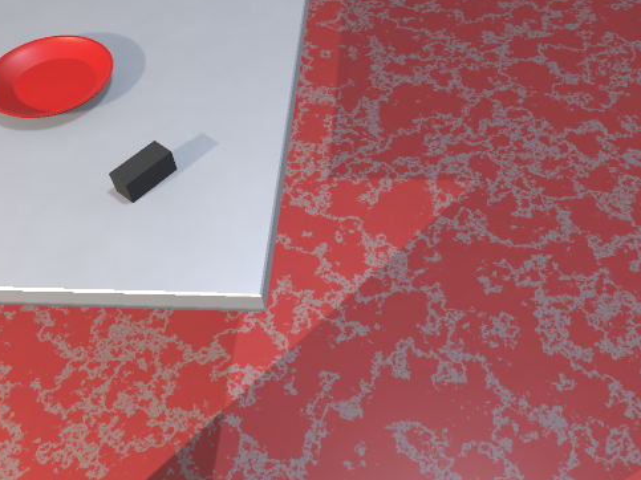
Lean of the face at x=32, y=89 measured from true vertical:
90°
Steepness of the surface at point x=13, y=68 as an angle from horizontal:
32°
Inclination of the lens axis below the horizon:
53°
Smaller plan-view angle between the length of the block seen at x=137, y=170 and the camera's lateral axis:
49°
